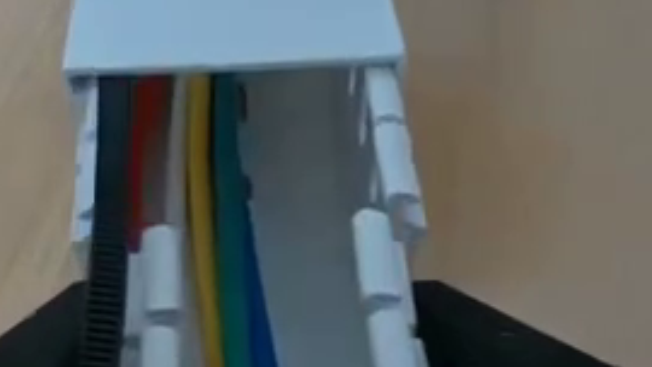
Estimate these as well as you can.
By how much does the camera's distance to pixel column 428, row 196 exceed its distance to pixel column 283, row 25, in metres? 0.050 m
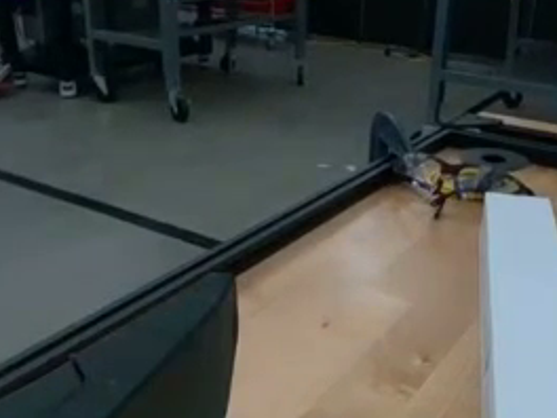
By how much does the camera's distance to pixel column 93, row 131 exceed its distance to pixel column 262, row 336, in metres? 2.879 m
